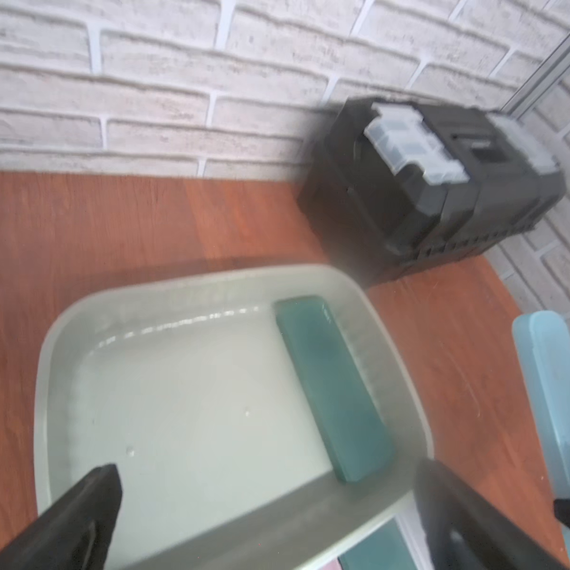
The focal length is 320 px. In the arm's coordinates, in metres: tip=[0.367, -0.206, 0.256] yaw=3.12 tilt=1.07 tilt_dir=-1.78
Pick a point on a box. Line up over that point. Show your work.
Box: at (48, 394)
Spot straight below the gripper: (184, 499)
Offset right in the image ≈ -0.118 m
Offset up in the image ≈ 0.062 m
Image right, in the arm's axes = (cos(yaw), sin(yaw)) = (cos(3.12), sin(3.12)) = (-1.000, 0.022)
Image up, in the arm's axes = (-sin(yaw), cos(yaw)) = (-0.022, -1.000)
Move = offset right × image right + offset up × image up = -0.118 × (-1.000, 0.022) + 0.062 × (-0.022, -1.000) = (0.117, -0.065) m
Goal = tip + move = (0.367, -0.206) + (0.117, -0.065) = (0.484, -0.271) m
Length of the move = √(0.117² + (-0.065)²) = 0.134 m
Lined up before moving (within 0.02 m)? 0.134 ≥ 0.02, so no
